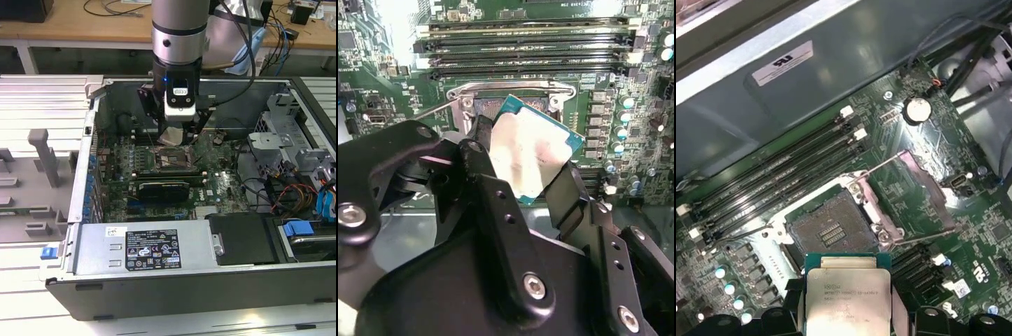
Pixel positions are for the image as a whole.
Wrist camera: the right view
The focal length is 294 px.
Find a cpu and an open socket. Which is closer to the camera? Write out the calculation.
Cpu: pixel (847, 308), depth: about 14.3 cm
Open socket: pixel (833, 232), depth: about 24.0 cm
Comparison: 14.3 < 24.0
Answer: cpu
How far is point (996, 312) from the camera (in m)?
0.242
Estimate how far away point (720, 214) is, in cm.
23.9
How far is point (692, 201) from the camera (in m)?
0.236
